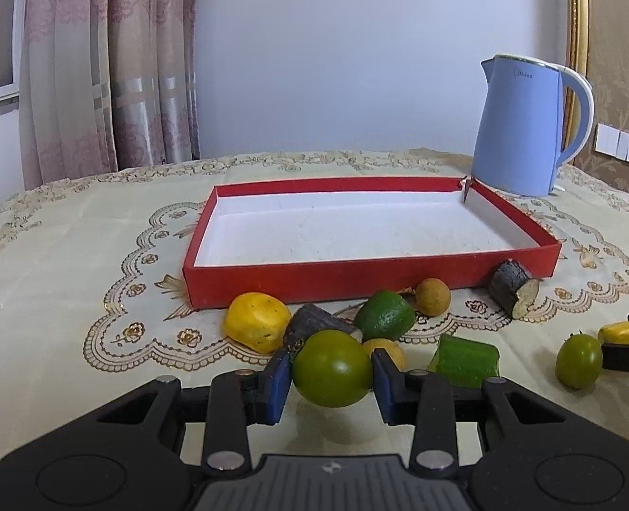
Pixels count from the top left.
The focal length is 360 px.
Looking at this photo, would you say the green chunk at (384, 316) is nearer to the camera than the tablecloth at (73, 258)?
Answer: Yes
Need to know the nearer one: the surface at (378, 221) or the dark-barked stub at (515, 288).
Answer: The dark-barked stub at (515, 288)
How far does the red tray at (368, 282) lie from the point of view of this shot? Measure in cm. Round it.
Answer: Approximately 25 centimeters
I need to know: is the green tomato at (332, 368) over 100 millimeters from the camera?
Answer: Yes
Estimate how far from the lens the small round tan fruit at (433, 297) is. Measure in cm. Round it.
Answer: Approximately 23 centimeters
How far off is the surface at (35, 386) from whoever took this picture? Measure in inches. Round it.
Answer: Approximately 7 inches
